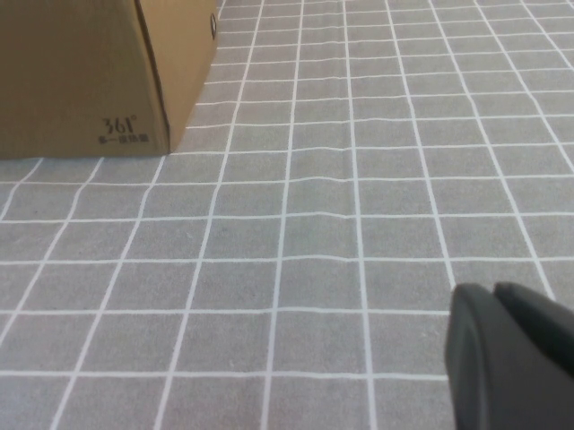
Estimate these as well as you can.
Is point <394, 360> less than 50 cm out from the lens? yes
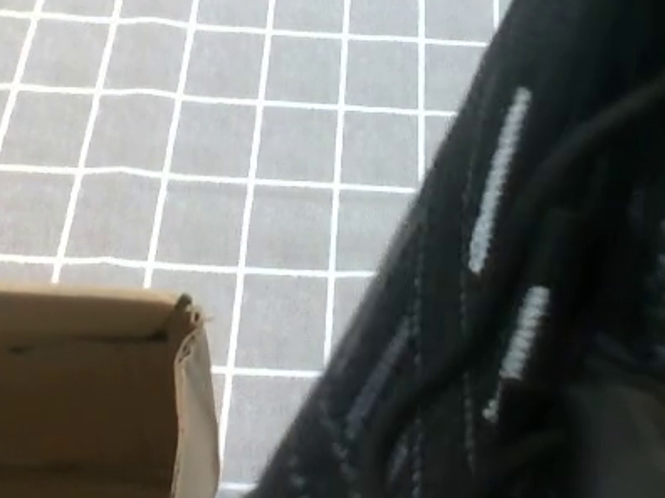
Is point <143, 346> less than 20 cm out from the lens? no
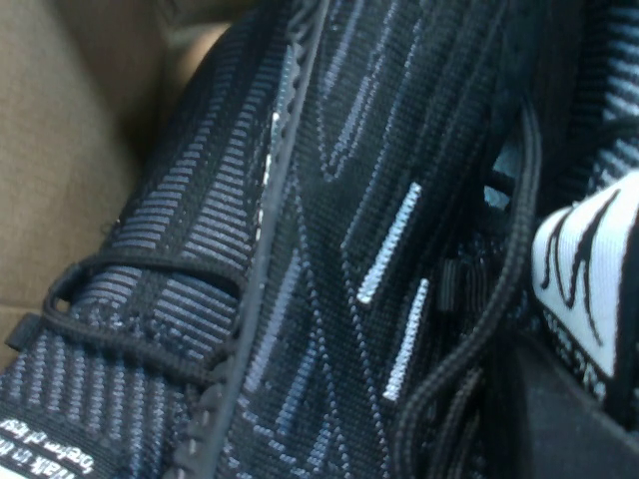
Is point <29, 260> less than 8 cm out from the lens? no
